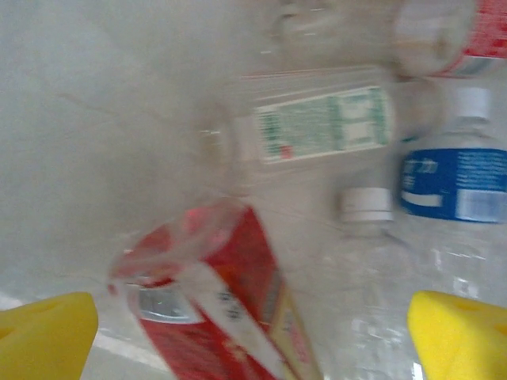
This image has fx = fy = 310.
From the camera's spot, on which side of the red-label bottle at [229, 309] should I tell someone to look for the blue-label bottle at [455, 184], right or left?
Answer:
Right.
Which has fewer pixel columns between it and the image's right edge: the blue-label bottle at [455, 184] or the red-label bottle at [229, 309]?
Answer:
The blue-label bottle.
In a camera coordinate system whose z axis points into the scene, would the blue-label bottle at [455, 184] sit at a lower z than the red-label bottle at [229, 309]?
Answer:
No.
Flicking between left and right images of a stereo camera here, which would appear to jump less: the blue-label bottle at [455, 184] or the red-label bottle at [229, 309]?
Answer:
The blue-label bottle.
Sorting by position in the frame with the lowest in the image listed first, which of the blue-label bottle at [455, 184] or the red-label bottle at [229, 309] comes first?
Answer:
The red-label bottle.
